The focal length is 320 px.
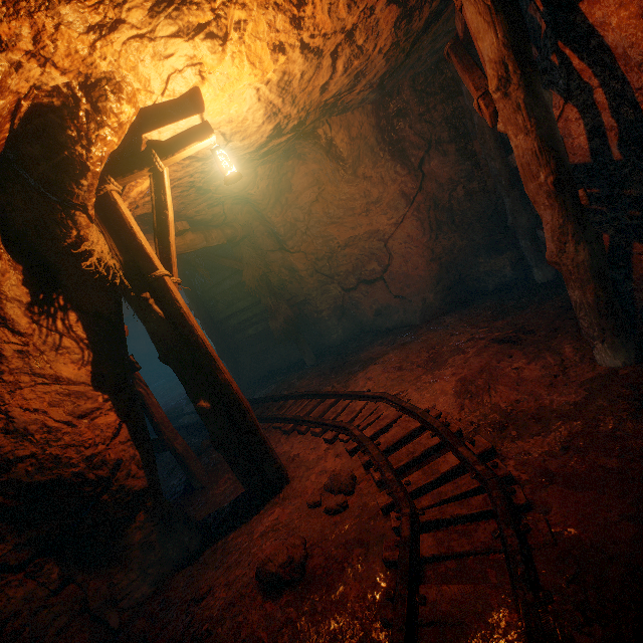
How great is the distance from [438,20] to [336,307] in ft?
19.4

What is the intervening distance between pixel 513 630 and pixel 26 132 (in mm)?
4896

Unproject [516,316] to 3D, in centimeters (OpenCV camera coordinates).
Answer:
(317, -7, 522)

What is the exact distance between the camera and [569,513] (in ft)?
7.11

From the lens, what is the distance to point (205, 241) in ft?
21.8

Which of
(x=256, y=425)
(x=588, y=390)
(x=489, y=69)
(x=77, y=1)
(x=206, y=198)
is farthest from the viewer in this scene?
(x=206, y=198)

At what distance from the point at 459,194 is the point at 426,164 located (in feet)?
3.01

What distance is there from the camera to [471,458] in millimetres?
2787

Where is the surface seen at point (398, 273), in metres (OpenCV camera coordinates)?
(1.77, -1.10, 7.41)

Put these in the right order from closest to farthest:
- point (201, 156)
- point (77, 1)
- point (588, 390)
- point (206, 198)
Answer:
point (77, 1)
point (588, 390)
point (201, 156)
point (206, 198)

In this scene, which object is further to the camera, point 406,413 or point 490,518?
point 406,413

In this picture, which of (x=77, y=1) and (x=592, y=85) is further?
(x=592, y=85)

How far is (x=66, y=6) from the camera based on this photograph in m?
2.12

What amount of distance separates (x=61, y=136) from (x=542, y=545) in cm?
487

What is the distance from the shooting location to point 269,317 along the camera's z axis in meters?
8.60

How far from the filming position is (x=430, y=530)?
8.50ft

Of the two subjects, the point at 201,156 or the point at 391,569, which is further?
the point at 201,156

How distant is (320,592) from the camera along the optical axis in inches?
96.8

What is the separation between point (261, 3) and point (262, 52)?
0.45 m

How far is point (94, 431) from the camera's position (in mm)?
3172

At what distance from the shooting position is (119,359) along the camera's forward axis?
370 centimetres

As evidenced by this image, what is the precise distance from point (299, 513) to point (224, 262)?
6.55 m

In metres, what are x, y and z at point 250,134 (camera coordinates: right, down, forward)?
(-1.05, -2.78, 4.78)
